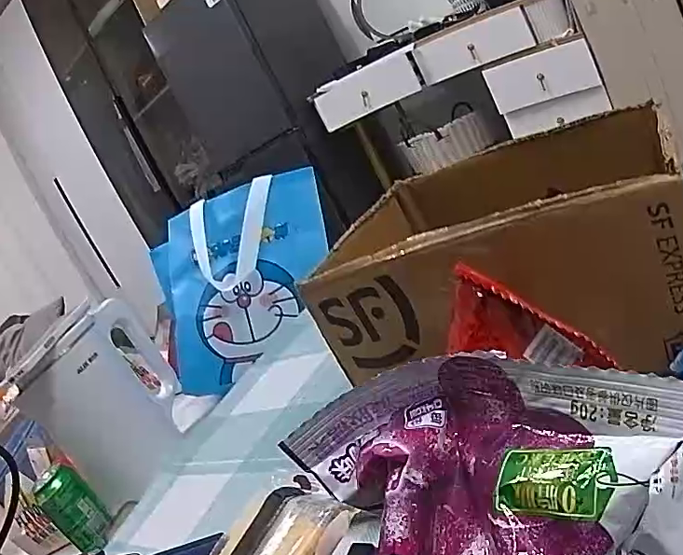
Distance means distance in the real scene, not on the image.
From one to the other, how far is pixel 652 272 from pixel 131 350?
0.736m

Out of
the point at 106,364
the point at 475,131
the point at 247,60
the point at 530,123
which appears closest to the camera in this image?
the point at 106,364

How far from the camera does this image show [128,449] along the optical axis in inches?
26.77

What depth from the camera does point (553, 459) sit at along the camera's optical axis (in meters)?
0.087

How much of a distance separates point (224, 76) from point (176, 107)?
494 millimetres

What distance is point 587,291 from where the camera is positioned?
0.233 meters

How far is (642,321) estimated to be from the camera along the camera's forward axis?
22.6 centimetres

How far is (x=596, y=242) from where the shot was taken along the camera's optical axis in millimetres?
221

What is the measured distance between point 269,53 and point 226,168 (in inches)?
23.34

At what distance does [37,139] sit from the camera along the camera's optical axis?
130.60 inches

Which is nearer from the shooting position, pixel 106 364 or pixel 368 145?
pixel 106 364

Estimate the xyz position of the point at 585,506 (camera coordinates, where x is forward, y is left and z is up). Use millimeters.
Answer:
(80, -39, -36)

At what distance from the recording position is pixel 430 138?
200.6 cm

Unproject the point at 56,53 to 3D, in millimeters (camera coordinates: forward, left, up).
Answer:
(2879, 1707, 1378)

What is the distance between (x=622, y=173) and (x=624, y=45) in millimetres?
1507

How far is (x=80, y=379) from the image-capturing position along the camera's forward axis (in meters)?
0.647

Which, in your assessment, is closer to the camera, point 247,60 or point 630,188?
point 630,188

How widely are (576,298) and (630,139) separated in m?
0.158

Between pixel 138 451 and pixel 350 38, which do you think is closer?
pixel 138 451

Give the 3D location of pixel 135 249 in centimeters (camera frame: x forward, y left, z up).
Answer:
(338.7, 127.3, 22.5)

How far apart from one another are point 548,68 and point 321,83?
1053 millimetres

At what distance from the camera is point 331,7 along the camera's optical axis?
8.321ft

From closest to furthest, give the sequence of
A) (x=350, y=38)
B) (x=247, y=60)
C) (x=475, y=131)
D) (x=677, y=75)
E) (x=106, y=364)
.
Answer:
(x=106, y=364)
(x=677, y=75)
(x=475, y=131)
(x=247, y=60)
(x=350, y=38)
